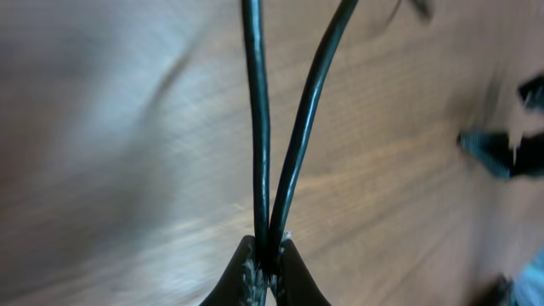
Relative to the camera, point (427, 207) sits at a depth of 357 millimeters.
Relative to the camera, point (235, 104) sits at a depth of 192 millimeters.
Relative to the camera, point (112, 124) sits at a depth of 154 millimeters.
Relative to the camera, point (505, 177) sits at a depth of 371 millimeters.
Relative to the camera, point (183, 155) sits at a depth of 178 millimeters.
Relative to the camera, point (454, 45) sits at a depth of 331 millimeters.
